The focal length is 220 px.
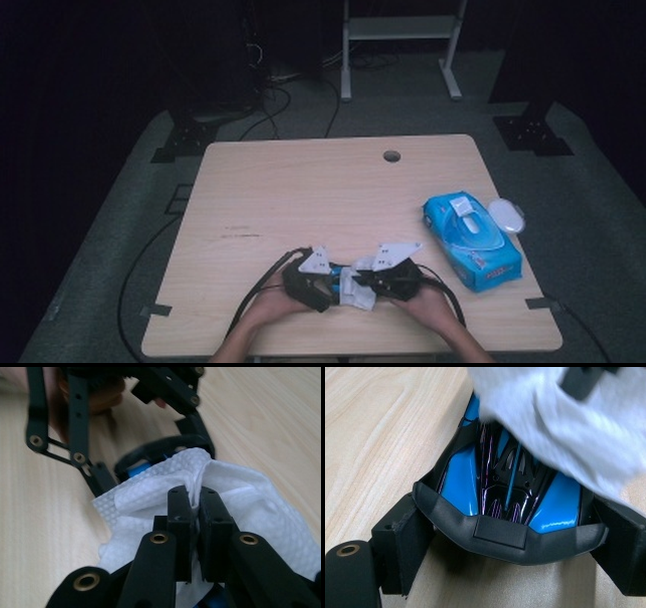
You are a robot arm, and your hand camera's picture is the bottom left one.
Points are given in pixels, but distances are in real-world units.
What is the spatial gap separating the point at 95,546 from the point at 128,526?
0.054m

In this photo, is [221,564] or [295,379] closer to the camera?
[221,564]

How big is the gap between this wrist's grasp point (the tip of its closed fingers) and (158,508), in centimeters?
1.9

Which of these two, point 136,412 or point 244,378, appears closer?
point 136,412

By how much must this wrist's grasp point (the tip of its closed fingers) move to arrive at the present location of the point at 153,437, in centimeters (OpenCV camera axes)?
(-1.9, -5.1, 8.5)

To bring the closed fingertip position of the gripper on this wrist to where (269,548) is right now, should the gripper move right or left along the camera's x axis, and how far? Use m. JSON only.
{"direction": "right", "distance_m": 0.018}

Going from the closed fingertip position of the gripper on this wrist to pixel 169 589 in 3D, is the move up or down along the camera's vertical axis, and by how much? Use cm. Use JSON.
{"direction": "down", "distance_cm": 1.6}

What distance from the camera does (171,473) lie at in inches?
3.93

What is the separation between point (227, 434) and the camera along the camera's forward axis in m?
0.200

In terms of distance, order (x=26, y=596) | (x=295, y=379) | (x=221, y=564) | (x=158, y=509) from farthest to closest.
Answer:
(x=295, y=379) > (x=26, y=596) > (x=158, y=509) > (x=221, y=564)

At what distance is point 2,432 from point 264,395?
26.4cm

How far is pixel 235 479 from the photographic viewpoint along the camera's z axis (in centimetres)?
10.4

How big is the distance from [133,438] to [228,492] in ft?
0.397

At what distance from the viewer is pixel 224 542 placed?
0.224ft

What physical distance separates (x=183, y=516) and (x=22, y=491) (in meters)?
0.145

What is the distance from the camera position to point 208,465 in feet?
0.322

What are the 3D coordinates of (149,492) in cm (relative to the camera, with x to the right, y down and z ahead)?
(-0.4, 0.2, 9.6)

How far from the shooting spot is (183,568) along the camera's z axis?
7.1cm

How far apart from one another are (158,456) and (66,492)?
7.5cm

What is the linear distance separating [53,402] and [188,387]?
87mm

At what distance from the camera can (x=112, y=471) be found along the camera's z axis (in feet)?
0.576

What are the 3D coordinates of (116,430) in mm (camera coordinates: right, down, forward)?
(-40, -52, 203)

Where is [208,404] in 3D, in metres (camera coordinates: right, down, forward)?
(0.050, -0.086, 0.225)

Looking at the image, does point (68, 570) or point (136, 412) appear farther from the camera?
point (136, 412)

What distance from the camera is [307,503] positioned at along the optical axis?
0.522 feet

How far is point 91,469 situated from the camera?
0.428 feet

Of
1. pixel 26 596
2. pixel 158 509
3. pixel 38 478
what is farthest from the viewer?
pixel 38 478
